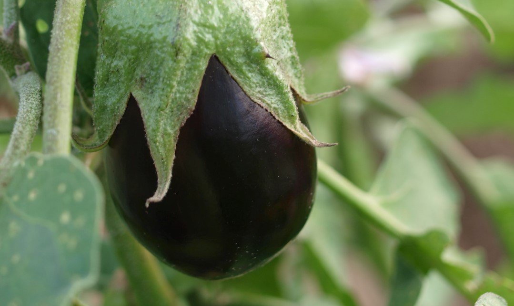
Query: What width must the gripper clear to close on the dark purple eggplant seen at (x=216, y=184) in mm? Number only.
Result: 73
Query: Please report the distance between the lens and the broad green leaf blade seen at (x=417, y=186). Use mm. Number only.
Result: 509
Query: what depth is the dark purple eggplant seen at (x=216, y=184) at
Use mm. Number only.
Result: 313
